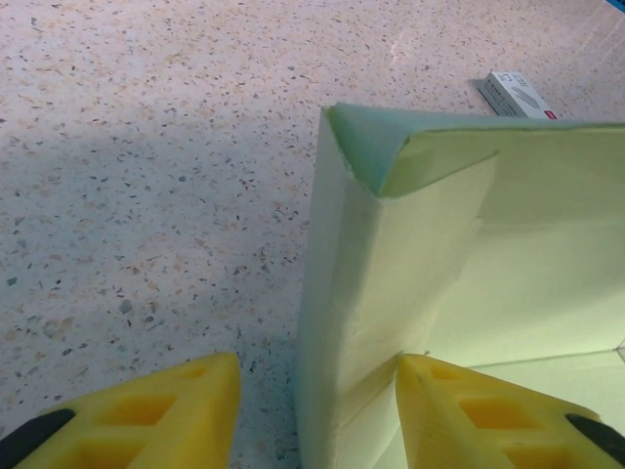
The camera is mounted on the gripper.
> depth check: the upright wall at (391, 284) vs the spot at pixel (506, 96), which is farther
spot at pixel (506, 96)
> Kindly provide the distance between the small white packet at (518, 95) and the upright wall at (391, 284). Give it in centimetres.
25.8
> Which is nearer to the camera, would you say: the small white packet at (518, 95) or the spot at pixel (274, 203)?
spot at pixel (274, 203)
> Is the spot at pixel (82, 47) farther from the camera than the spot at pixel (3, 313)? (Y/N)
Y.
> Of the spot at pixel (256, 114) and the spot at pixel (466, 331), which one is farther from the camera?
spot at pixel (256, 114)
